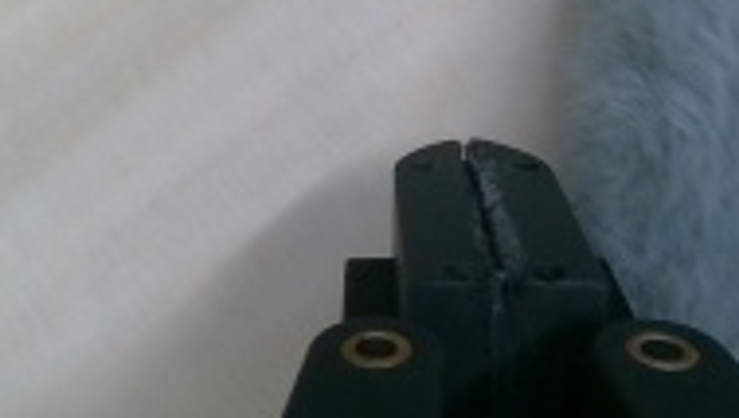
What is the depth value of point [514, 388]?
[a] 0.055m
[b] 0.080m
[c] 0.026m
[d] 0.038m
b

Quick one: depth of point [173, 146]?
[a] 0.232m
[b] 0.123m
b

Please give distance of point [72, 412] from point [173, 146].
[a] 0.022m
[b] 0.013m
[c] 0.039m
c

